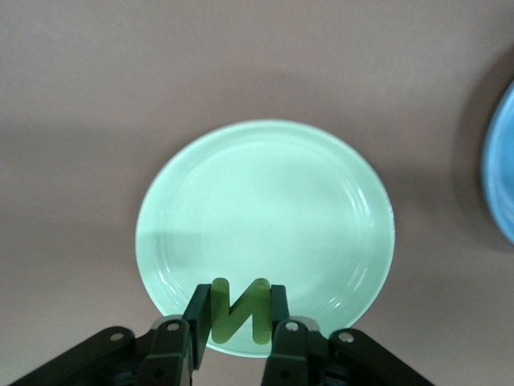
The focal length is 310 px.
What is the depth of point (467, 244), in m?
0.273
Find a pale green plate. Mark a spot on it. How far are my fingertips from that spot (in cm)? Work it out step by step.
Where the fingertips would meet: at (240, 314), depth: about 16.4 cm
Pale green plate: at (271, 200), depth: about 24.9 cm
Ahead = object depth - fingertip depth = 24.9 - 16.4 = 8.5 cm
Right of the fingertips: about 2.0 cm
Down from the fingertips: about -5.9 cm
Total distance = sqrt(ahead^2 + right^2 + down^2) = sqrt(8.5^2 + 2.0^2 + (-5.9)^2) = 10.5 cm
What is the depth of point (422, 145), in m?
0.246
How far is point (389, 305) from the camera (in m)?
0.287
